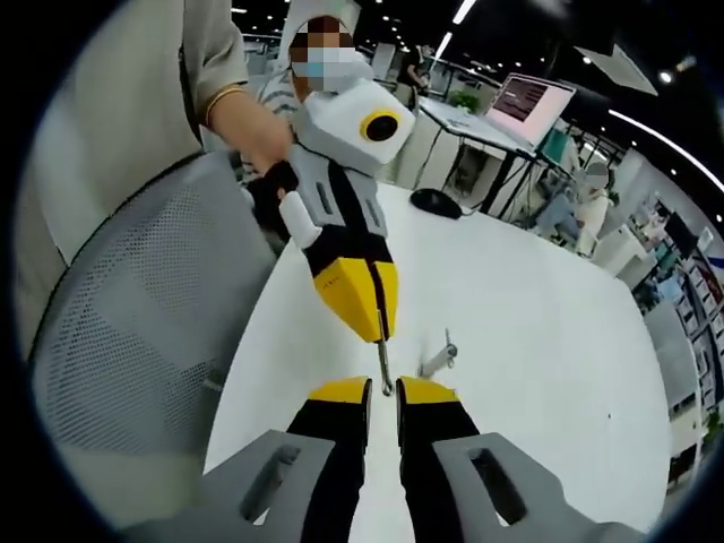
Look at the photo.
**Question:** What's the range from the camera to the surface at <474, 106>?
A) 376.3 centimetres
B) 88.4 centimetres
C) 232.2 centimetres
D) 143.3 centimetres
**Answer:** C

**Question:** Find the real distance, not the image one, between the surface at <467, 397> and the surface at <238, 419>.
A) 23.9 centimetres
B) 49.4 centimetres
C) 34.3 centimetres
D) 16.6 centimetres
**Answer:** A

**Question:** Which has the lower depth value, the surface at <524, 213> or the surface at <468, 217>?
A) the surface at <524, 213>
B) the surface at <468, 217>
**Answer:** B

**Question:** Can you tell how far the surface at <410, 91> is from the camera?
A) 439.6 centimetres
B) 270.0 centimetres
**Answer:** B

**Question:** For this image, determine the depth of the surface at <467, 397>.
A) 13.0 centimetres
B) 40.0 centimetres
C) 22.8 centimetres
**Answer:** C

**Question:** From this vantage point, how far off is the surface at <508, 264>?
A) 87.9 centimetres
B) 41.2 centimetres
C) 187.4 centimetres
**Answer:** B

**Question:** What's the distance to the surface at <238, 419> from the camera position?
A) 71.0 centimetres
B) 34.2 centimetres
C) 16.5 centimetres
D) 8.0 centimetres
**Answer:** C

